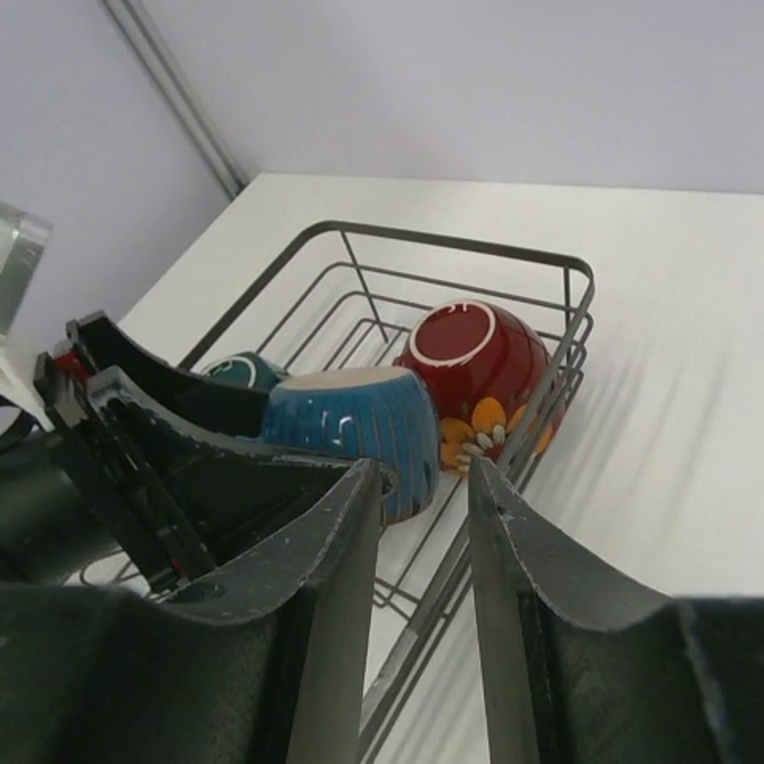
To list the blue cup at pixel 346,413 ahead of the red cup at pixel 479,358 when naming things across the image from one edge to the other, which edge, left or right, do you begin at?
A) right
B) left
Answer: B) left
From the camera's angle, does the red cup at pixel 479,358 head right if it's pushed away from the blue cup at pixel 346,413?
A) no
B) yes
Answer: B) yes
